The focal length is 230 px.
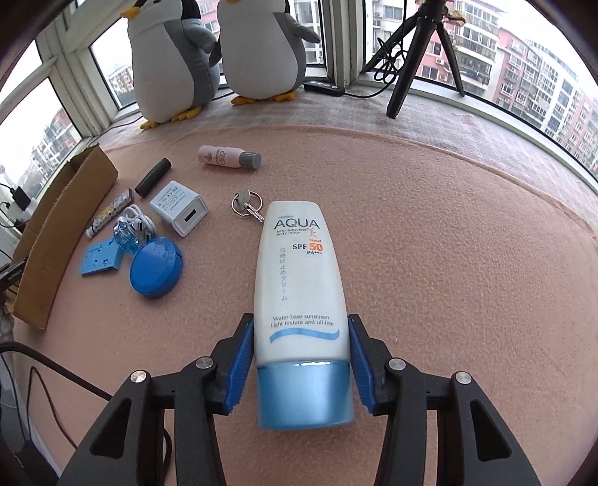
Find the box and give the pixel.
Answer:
(56, 232)

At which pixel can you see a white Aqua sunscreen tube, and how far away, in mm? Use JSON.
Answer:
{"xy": [299, 284], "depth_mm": 109}

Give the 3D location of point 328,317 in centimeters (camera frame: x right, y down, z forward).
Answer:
(1.3, 2.6, 10.3)

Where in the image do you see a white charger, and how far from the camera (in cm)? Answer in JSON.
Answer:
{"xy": [179, 211], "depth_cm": 16.1}

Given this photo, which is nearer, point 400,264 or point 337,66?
point 400,264

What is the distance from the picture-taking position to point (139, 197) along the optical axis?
0.22m

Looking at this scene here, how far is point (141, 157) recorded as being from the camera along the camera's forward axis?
10.44 inches

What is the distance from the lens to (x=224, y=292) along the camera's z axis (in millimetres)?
150

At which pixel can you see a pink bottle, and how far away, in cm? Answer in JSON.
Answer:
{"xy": [227, 157], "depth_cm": 19.8}

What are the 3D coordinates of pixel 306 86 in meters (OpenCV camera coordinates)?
(0.011, -0.281, 0.299)

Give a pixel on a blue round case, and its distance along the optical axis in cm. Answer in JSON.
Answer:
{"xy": [155, 267], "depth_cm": 14.9}

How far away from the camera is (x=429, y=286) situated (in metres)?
0.14

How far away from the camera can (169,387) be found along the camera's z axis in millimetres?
63

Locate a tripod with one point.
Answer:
(415, 49)

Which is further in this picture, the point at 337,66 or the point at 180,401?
the point at 337,66

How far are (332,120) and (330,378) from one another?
268 mm

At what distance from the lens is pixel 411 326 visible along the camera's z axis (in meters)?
0.13

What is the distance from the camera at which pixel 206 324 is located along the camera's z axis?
0.14m

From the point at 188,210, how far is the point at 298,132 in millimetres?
148

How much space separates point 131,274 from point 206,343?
0.09 metres

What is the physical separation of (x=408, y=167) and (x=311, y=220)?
128 millimetres

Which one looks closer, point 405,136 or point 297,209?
point 297,209

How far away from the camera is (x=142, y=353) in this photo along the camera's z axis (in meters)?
0.13
